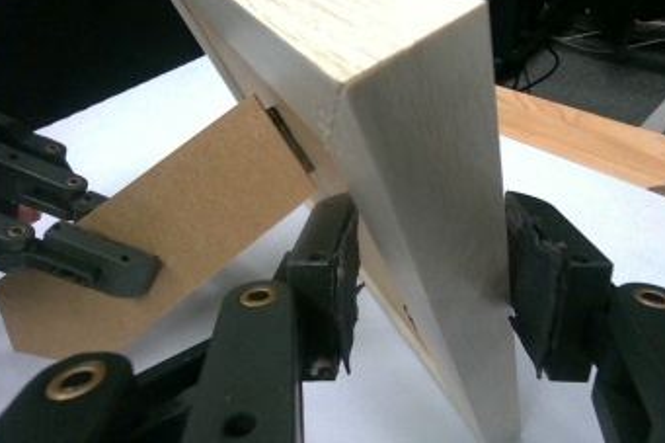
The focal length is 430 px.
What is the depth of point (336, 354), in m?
0.076
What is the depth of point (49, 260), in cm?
17.7
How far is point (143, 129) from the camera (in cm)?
43.1
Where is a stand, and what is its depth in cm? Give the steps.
Position in the image: (170, 229)
Opposite edges: (116, 198), (187, 293)
Size in the image = √((187 − 116)² + (293 − 198)²) = 119 px
Actual size ≈ 5.4 cm
Depth = focal length × actual size ÷ size in the image = 430 × 5.4 ÷ 119 = 19.5 cm
